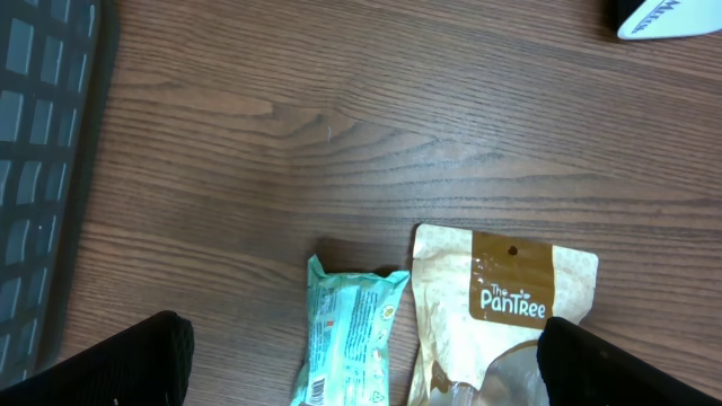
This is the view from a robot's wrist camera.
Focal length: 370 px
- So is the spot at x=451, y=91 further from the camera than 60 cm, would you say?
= no
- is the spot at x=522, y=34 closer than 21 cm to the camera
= no
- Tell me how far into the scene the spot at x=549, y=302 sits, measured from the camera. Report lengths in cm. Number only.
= 27.8
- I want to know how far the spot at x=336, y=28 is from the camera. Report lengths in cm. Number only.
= 28.4
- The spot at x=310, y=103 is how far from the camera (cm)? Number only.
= 28.7
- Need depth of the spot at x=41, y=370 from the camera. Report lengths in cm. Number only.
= 28.0
